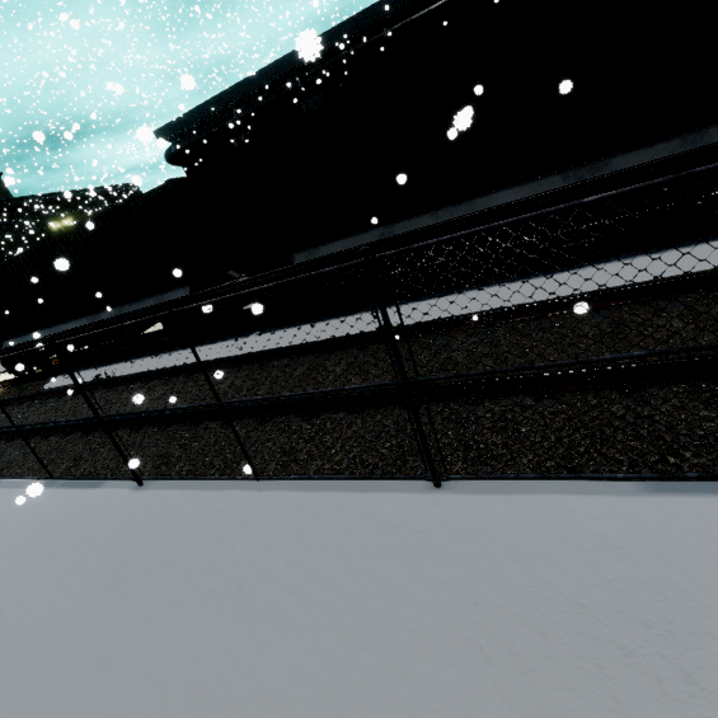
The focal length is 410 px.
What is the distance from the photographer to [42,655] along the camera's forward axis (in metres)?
3.78

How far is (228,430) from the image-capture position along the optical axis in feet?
19.2

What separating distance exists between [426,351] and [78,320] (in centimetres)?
1210

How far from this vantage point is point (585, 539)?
2851mm

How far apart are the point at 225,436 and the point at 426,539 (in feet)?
11.2

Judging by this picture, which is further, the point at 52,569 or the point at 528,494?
the point at 52,569

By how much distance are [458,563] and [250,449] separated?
3.02m

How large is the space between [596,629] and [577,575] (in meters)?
0.31

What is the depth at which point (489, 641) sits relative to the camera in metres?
2.75

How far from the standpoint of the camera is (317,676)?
2.90 m

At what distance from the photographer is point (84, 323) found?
12.7 meters

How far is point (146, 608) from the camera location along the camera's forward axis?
13.0ft

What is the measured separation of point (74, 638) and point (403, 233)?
24.4 feet

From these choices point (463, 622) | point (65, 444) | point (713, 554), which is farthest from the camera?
point (65, 444)

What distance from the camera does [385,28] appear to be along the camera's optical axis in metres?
20.2

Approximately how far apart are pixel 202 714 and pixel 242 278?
8.60m

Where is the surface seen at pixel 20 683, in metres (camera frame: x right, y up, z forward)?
(-3.00, -2.87, 3.60)

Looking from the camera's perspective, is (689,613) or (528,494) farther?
(528,494)

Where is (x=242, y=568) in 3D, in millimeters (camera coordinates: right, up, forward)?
(-1125, -2012, 3918)

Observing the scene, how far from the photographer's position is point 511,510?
10.8 ft

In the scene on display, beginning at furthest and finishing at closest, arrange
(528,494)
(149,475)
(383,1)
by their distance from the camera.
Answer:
1. (383,1)
2. (149,475)
3. (528,494)

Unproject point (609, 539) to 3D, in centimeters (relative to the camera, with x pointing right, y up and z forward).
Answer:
(169, -122, 280)

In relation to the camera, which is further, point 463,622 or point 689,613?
point 463,622
